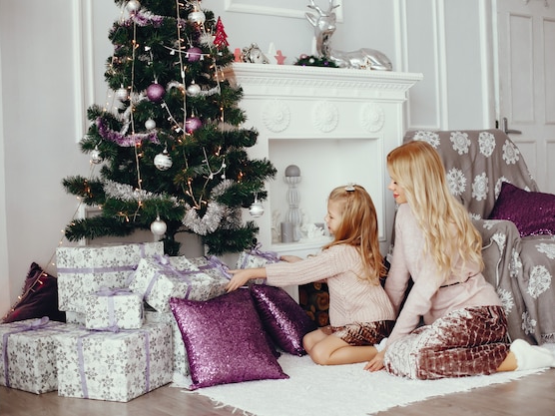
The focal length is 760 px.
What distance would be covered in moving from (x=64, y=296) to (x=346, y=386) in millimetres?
1131

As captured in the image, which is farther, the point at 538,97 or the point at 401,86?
the point at 538,97

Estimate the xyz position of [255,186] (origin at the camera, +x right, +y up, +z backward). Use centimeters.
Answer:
(-9, 9, -311)

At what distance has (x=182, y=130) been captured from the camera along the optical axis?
10.0 ft

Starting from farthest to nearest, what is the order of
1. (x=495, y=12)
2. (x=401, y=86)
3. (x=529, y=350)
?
(x=495, y=12) > (x=401, y=86) > (x=529, y=350)

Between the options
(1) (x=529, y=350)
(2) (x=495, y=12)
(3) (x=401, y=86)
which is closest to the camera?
(1) (x=529, y=350)

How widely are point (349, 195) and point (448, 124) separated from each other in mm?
1963

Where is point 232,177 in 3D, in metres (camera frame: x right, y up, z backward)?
(-0.19, 0.13, -3.20)

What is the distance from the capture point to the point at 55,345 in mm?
2719

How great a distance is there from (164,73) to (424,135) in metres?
1.48

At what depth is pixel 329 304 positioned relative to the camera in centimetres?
328

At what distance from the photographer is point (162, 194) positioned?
3.06 metres

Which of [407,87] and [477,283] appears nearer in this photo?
[477,283]

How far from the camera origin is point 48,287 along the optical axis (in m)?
3.14

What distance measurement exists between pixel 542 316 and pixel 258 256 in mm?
1219

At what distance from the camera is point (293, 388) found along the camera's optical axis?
8.53 feet

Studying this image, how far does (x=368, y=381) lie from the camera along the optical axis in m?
2.66

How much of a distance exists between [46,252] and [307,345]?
120 centimetres

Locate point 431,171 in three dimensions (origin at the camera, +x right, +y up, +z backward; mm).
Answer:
(606, 145, -2988)

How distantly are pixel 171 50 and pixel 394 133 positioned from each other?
1.46m

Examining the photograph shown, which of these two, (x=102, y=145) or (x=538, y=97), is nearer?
(x=102, y=145)

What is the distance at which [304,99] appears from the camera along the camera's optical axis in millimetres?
3758

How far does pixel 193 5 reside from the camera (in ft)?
10.3
